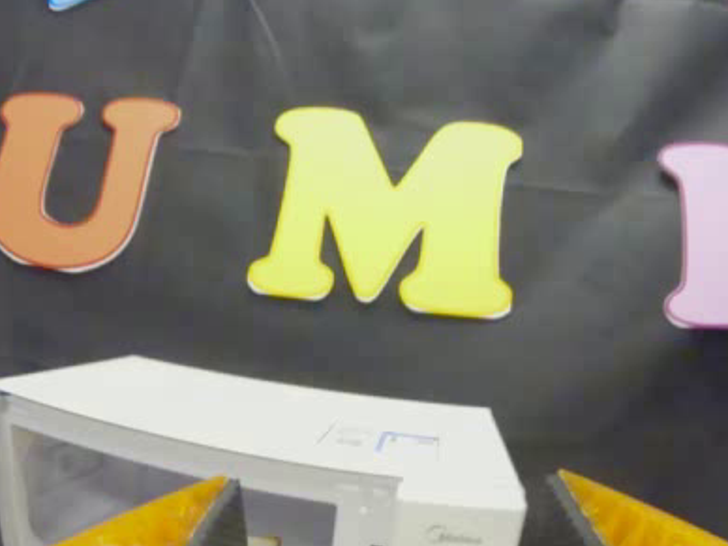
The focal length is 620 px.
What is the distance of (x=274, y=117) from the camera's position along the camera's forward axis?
793 millimetres

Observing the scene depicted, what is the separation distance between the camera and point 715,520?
27.41 inches

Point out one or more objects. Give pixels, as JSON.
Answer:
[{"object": "microwave", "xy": [299, 500]}]

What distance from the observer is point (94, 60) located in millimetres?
782

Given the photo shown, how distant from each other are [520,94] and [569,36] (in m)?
0.137

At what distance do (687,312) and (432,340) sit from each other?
0.353 metres

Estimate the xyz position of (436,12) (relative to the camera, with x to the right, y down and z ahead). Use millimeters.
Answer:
(104, -430, 790)

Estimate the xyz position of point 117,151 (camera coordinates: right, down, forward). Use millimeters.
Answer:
(-352, -193, 783)

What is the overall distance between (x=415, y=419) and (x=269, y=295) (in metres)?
0.308

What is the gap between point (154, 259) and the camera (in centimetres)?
78.9

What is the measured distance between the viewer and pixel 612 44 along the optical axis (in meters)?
0.773

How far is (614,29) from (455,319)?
548mm

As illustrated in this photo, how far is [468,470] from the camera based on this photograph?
1.331 feet

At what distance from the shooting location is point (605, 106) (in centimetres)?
76.2

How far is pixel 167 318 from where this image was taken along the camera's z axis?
2.588 feet
